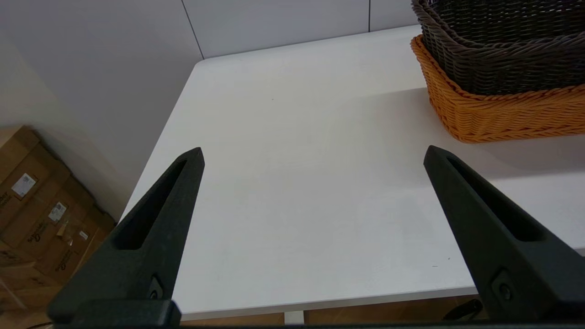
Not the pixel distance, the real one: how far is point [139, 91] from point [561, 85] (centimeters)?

79.0 cm

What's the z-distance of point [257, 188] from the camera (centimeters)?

37.7 cm

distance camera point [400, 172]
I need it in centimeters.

36.5 cm

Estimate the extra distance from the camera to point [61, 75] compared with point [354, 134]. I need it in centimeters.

25.3 cm

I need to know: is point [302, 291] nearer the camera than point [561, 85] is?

Yep

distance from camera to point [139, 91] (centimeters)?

71.6 cm

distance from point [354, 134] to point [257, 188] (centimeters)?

16.0 cm

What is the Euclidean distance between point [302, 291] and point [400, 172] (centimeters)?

18.8 cm

